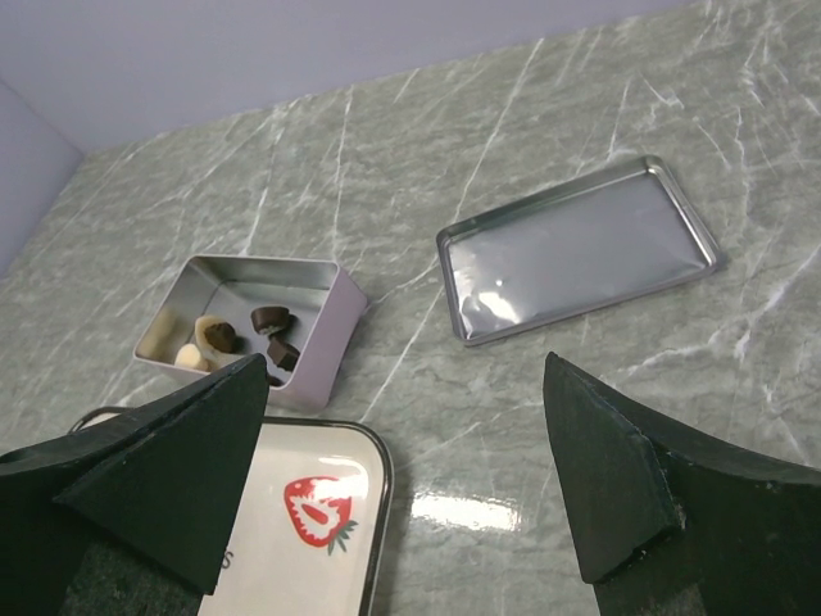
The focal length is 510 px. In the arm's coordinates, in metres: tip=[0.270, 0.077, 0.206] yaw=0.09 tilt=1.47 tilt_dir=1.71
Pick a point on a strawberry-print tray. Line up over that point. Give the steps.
Strawberry-print tray: pixel (303, 552)
Where the gripper would land: (543, 506)
Gap right in the picture ≈ -0.164 m
Gap up in the picture ≈ -0.020 m
Picture right, in the arm's axes = (cos(yaw), sin(yaw)) = (cos(0.09), sin(0.09)) = (0.996, 0.090)
Picture up, in the arm's axes = (-sin(yaw), cos(yaw)) = (-0.090, 0.996)
Move = gap right × picture right + gap up × picture up = -0.164 × (0.996, 0.090) + (-0.020) × (-0.090, 0.996) = (-0.162, -0.035) m
Target = tip + move = (0.270, 0.077) + (-0.162, -0.035) = (0.108, 0.042) m
Distance to move = √((-0.162)² + (-0.035)²) = 0.166 m
Already lined up (within 0.02 m)? 0.166 ≥ 0.02, so no
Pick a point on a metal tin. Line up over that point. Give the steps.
Metal tin: pixel (226, 288)
Where the gripper would land: (543, 506)
Gap right in the picture ≈ -0.298 m
Gap up in the picture ≈ 0.234 m
Picture right, in the arm's axes = (cos(yaw), sin(yaw)) = (cos(0.09), sin(0.09)) = (0.996, 0.090)
Picture up, in the arm's axes = (-sin(yaw), cos(yaw)) = (-0.090, 0.996)
Move = gap right × picture right + gap up × picture up = -0.298 × (0.996, 0.090) + 0.234 × (-0.090, 0.996) = (-0.318, 0.206) m
Target = tip + move = (0.270, 0.077) + (-0.318, 0.206) = (-0.048, 0.283) m
Distance to move = √((-0.318)² + 0.206²) = 0.379 m
Already lined up (within 0.02 m)? 0.379 ≥ 0.02, so no
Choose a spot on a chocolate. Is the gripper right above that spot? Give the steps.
Chocolate: pixel (272, 320)
Where the gripper would land: (543, 506)
Gap right in the picture ≈ -0.214 m
Gap up in the picture ≈ 0.167 m
Picture right, in the arm's axes = (cos(yaw), sin(yaw)) = (cos(0.09), sin(0.09)) = (0.996, 0.090)
Picture up, in the arm's axes = (-sin(yaw), cos(yaw)) = (-0.090, 0.996)
Move = gap right × picture right + gap up × picture up = -0.214 × (0.996, 0.090) + 0.167 × (-0.090, 0.996) = (-0.228, 0.147) m
Target = tip + move = (0.270, 0.077) + (-0.228, 0.147) = (0.042, 0.224) m
Distance to move = √((-0.228)² + 0.147²) = 0.271 m
Lined up (within 0.02 m)? 0.271 ≥ 0.02, so no
